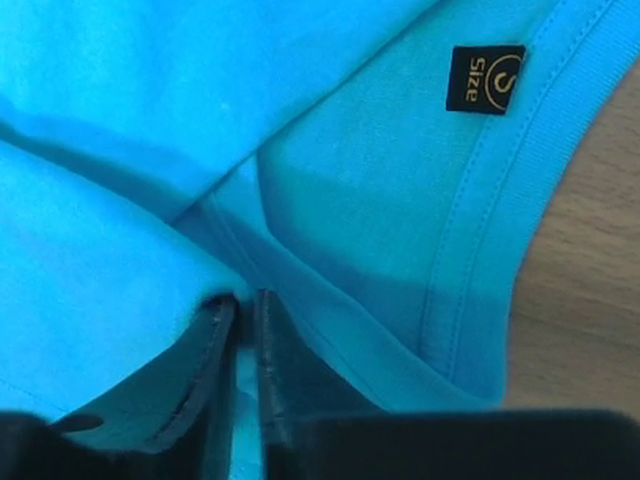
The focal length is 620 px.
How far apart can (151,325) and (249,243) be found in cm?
3.6

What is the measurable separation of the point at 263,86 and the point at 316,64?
0.01 meters

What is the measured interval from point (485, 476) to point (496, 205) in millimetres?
139

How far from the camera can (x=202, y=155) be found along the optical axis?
0.17 m

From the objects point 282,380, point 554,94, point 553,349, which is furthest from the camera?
point 553,349

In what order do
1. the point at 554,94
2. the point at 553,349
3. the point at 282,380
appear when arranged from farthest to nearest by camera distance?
1. the point at 553,349
2. the point at 554,94
3. the point at 282,380

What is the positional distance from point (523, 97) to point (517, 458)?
13.6cm

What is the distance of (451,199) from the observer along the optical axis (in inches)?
6.56

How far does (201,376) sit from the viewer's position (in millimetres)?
92

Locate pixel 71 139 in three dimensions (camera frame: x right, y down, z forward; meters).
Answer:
(-0.073, -0.029, 0.176)

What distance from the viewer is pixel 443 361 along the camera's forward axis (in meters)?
0.18

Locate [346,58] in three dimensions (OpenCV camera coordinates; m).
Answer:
(0.007, -0.047, 0.159)

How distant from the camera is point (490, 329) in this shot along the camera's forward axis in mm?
174

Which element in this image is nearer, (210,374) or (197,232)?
(210,374)

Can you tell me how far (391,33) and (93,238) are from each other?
0.10m

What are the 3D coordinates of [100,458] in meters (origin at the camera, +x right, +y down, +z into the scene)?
(-0.014, 0.014, 0.039)

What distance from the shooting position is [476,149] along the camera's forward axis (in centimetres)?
16.1

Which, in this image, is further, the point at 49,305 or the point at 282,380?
the point at 49,305

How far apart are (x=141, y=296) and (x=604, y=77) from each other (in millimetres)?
129

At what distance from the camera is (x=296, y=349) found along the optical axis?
0.343 ft

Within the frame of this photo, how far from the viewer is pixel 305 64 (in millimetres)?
161

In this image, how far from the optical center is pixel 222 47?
0.16 meters

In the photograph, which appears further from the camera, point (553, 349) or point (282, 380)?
point (553, 349)
